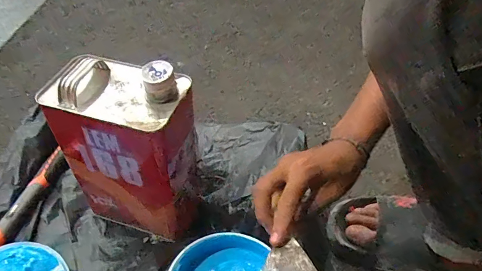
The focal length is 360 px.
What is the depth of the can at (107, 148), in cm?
50.7
